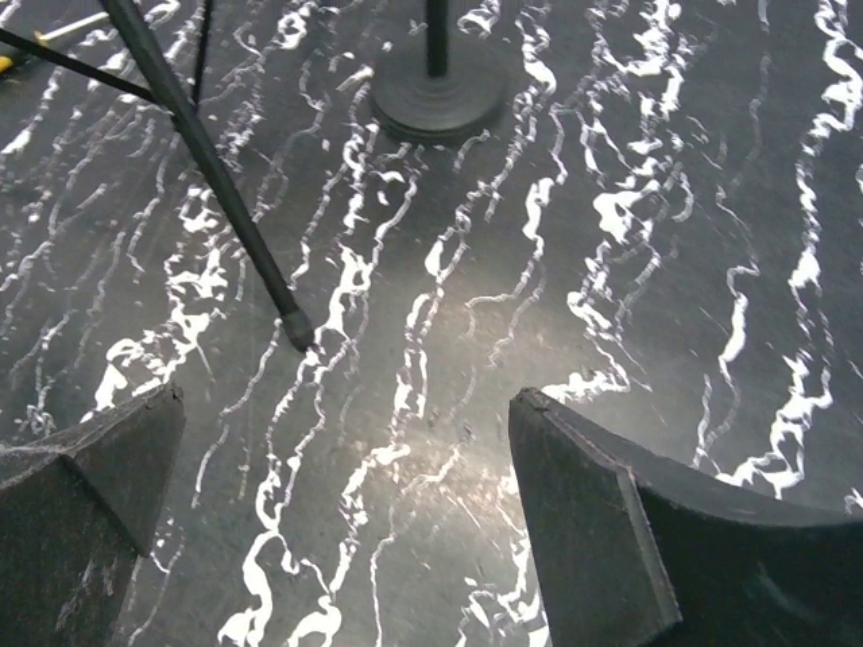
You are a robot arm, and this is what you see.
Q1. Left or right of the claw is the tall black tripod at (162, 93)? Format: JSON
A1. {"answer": "left"}

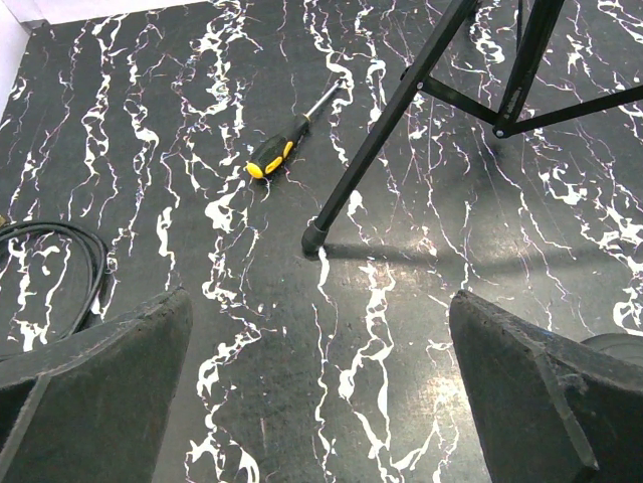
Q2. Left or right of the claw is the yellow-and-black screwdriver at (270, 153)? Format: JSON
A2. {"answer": "left"}

